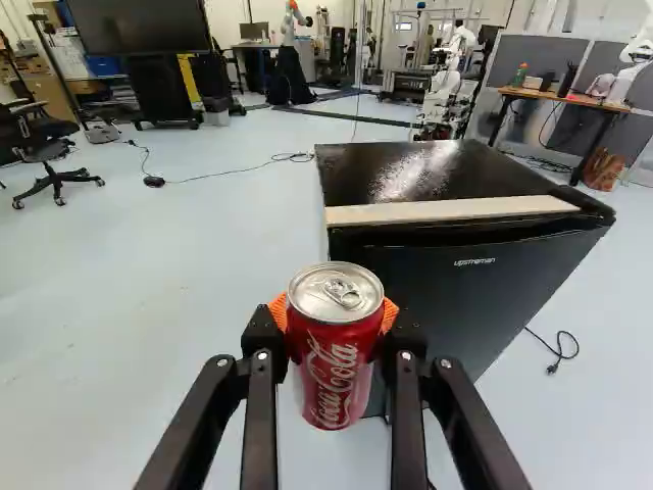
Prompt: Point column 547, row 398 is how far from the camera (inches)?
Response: Roughly 36.9in.

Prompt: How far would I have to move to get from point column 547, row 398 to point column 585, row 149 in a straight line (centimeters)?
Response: Around 305.6cm.

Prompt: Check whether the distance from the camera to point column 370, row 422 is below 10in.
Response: No

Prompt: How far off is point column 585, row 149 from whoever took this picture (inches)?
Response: It's about 102.1in away.

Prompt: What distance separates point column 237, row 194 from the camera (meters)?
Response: About 2.087m from the camera.

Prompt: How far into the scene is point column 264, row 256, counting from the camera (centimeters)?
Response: I'd estimate 146.9cm.

